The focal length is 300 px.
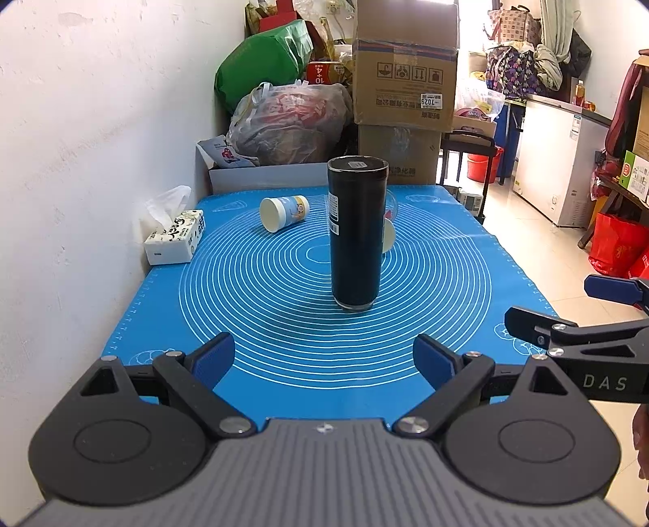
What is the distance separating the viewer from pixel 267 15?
102.1 centimetres

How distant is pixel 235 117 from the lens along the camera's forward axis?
2.676ft

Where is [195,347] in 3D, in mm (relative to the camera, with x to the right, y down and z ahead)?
(-164, 102, 345)

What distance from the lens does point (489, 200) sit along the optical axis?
190.2cm

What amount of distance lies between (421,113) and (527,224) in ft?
4.672

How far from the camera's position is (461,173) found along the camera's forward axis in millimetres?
2260

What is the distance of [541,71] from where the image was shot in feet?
4.714

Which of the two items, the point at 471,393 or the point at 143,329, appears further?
the point at 143,329

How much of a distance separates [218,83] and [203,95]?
12.2 centimetres

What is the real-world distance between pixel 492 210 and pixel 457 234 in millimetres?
1488

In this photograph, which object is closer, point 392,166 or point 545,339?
point 545,339

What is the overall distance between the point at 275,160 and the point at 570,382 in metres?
0.812

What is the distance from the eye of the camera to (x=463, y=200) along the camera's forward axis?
90.2 centimetres

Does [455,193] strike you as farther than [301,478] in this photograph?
Yes

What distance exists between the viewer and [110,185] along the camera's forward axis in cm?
38.0

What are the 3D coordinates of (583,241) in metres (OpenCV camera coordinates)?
(1.551, -0.147, 1.335)

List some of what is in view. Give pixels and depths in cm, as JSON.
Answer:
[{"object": "tall black cup", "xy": [356, 233], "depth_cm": 32.9}, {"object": "blue label", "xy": [283, 213], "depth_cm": 55.6}, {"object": "blue mat", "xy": [259, 324], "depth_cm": 38.1}, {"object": "tissue box", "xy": [175, 241], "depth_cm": 47.5}]

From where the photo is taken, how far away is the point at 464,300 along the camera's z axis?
40.6 cm
